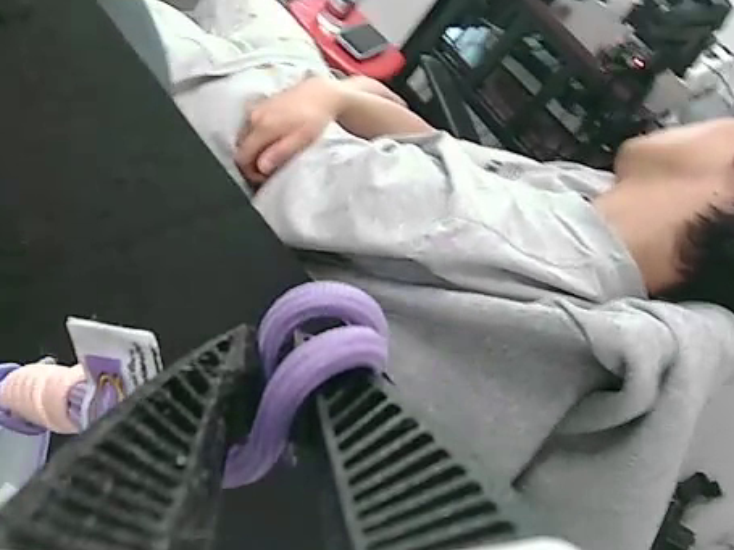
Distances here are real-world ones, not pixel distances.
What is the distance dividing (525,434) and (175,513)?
0.589 m

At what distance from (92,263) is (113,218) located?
47 millimetres

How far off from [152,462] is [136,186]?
1.628 feet

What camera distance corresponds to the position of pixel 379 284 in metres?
0.651

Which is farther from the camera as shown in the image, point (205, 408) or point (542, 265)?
point (542, 265)

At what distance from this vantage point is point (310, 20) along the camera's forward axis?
5.773 ft

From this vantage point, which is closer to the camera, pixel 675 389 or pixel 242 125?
pixel 675 389

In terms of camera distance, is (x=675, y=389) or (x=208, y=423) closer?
(x=208, y=423)

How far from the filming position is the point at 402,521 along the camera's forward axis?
0.090 m

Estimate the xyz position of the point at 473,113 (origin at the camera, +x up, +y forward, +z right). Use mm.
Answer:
(325, 1474, 214)

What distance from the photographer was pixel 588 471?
65.5 cm

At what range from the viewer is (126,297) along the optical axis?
0.493 metres

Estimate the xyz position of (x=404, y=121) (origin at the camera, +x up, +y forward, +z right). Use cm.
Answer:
(19.1, 90.6, 4.6)

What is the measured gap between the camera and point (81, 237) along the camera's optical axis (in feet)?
1.639

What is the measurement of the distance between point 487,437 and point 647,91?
3.062ft

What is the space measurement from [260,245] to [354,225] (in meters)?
0.095

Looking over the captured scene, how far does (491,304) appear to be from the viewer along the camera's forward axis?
2.013ft

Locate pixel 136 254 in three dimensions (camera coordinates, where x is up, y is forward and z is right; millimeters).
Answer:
(15, 519, -166)

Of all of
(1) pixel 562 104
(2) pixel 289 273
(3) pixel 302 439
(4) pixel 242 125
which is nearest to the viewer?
(3) pixel 302 439

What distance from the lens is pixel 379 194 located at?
65.6 cm

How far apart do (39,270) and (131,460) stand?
16.37 inches

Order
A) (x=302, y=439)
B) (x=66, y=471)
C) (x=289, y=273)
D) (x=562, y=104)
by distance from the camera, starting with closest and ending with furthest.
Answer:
(x=66, y=471), (x=302, y=439), (x=289, y=273), (x=562, y=104)

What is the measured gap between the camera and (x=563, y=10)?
1415mm
